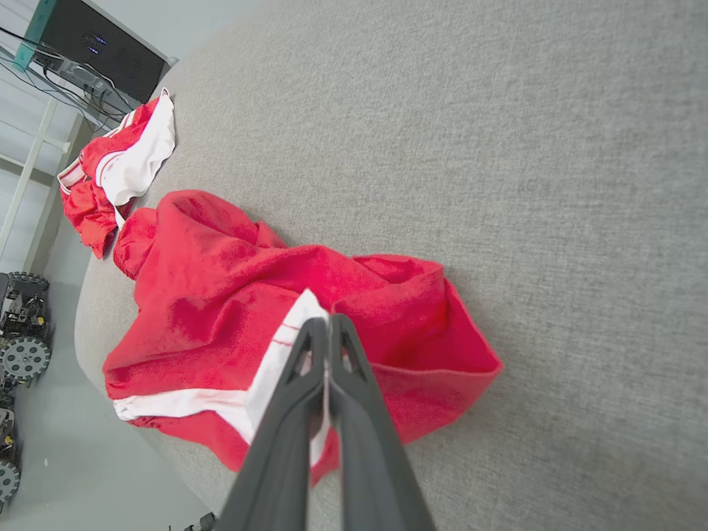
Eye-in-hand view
Input: depth from camera for the point at column 605, row 442
Output: 11.7 cm.
Input: Compute the depth difference, the point at column 4, row 169 minus the point at column 646, row 476.
Output: 158.3 cm.
Input: the depth at the point at column 223, row 450?
Output: 18.7 cm.
Input: Which is closer: the point at column 76, row 97, the point at column 700, row 508?
Output: The point at column 700, row 508.
Input: Say whether the point at column 449, row 286 is located less than 28 cm from the camera that shot this. Write 1 for yes and 0 for no.
Output: 1
Input: What is the distance between the point at column 4, row 169 and the point at column 605, row 442, measured point to point?
Output: 254.4 cm.
